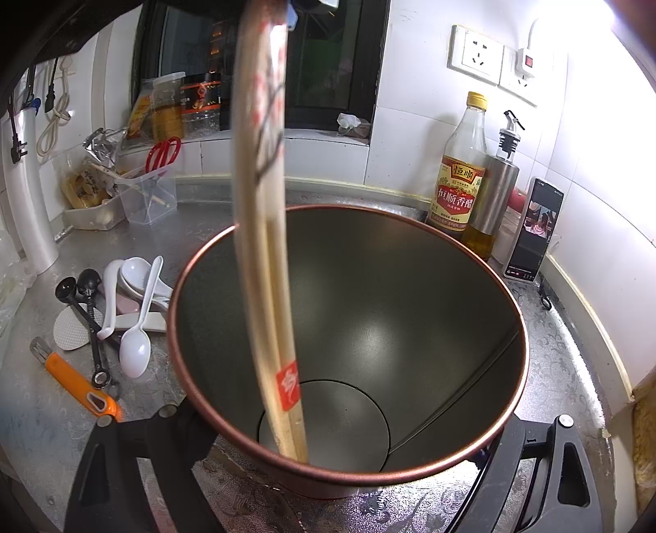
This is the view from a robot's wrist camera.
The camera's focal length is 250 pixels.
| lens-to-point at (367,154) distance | 369mm. |
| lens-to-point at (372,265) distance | 125mm. |
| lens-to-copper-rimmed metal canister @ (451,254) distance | 112mm. |
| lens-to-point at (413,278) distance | 123mm. |
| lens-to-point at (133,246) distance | 301mm. |
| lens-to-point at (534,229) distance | 287mm. |
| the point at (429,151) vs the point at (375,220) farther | The point at (429,151). |
